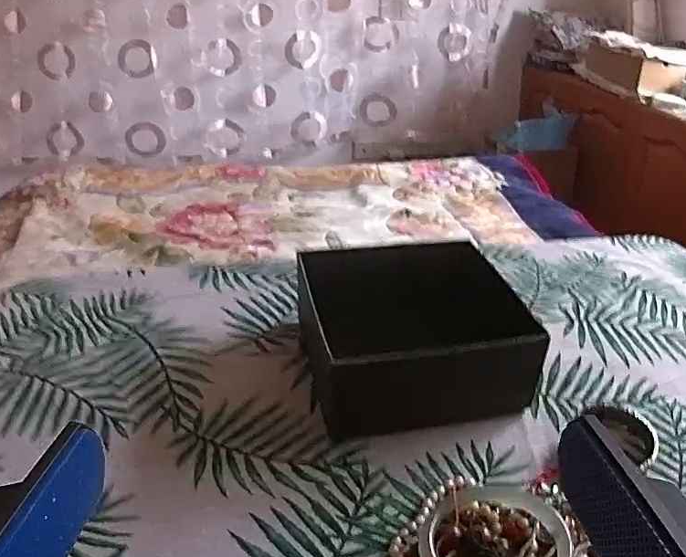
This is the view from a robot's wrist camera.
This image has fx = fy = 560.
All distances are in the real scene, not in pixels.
Input: dist pixel (x=195, y=192) to pixel (x=130, y=11)? Use a full sentence.
Output: Going straight from pixel (x=195, y=192) to pixel (x=130, y=11) covers 0.98m.
Input: dist pixel (x=226, y=110) to pixel (x=676, y=161)? Use a full sentence.
Output: Going straight from pixel (x=226, y=110) to pixel (x=676, y=161) covers 1.64m.
Input: dist pixel (x=596, y=61) to pixel (x=434, y=142)? Use a full sentence.
Output: Going straight from pixel (x=596, y=61) to pixel (x=434, y=142) covers 0.78m.
Input: What's the depth of pixel (x=434, y=142) in this frame? Use a full sentence.
Output: Pixel (x=434, y=142) appears at a camera distance of 2.32m.
Input: Which is farther out, pixel (x=125, y=138) or pixel (x=195, y=192)? Use a full sentence.
Output: Checking pixel (x=125, y=138) against pixel (x=195, y=192), the farther from the camera turns out to be pixel (x=125, y=138).
Input: Please compare pixel (x=130, y=11) and pixel (x=676, y=161) and say which is nearer to the camera. Use a full sentence.
Output: Between pixel (x=676, y=161) and pixel (x=130, y=11), the nearer to the camera turns out to be pixel (x=676, y=161).
Input: Pick the farther one: pixel (x=226, y=110) or pixel (x=596, y=61). Use a full sentence.
Output: Between pixel (x=226, y=110) and pixel (x=596, y=61), the more distant from the lens is pixel (x=226, y=110).
